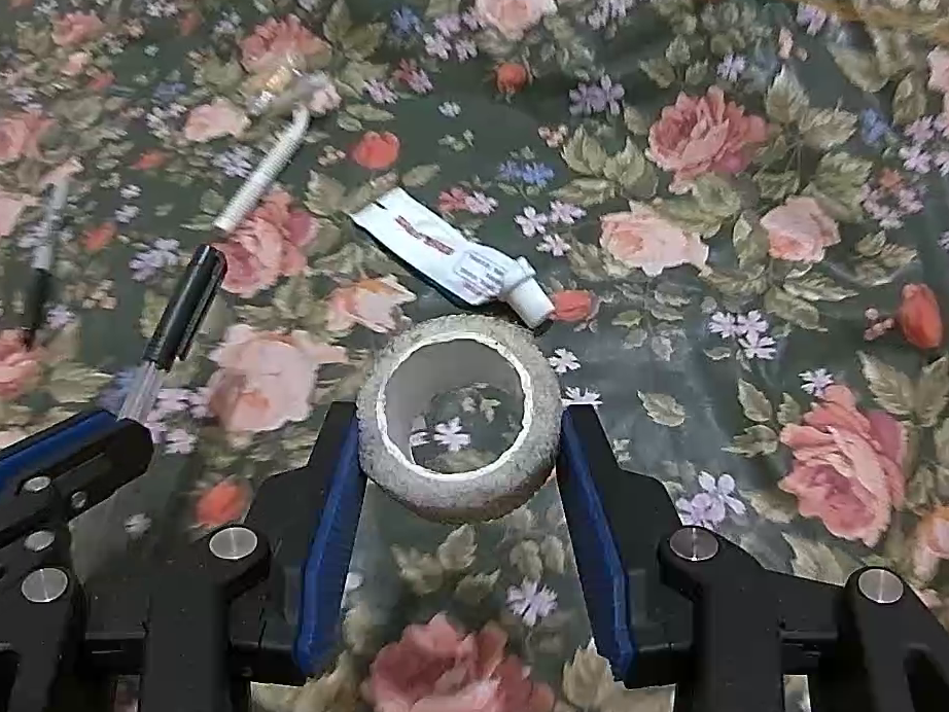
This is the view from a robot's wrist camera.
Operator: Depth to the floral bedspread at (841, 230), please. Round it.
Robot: 24 centimeters
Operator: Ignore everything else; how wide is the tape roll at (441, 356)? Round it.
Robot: 4 centimeters
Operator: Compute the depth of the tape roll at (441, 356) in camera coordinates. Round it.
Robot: 13 centimeters
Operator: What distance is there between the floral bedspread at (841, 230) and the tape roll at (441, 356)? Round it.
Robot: 20 centimeters
